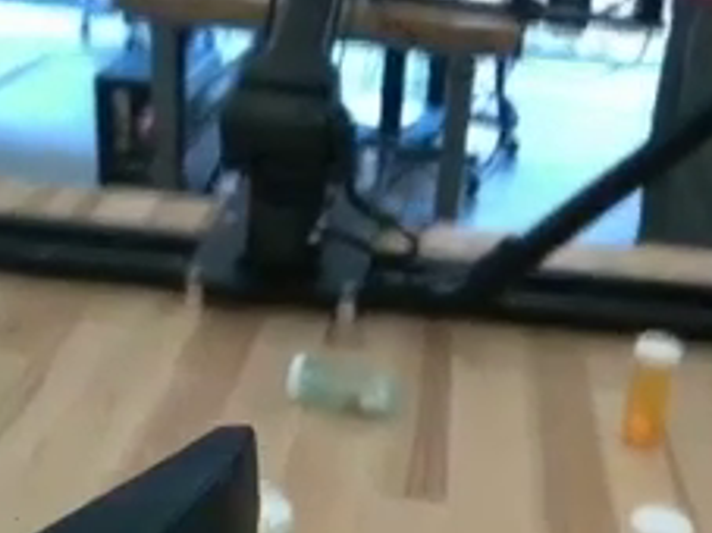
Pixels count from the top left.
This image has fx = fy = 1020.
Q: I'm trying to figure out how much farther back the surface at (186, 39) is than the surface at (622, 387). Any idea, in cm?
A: Estimated 146.5 centimetres.
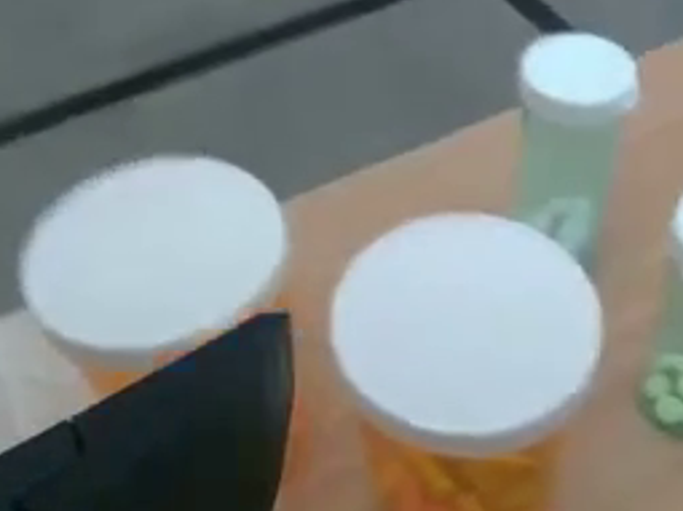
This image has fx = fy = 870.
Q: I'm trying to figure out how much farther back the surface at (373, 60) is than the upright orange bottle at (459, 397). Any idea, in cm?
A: Estimated 169.7 centimetres.
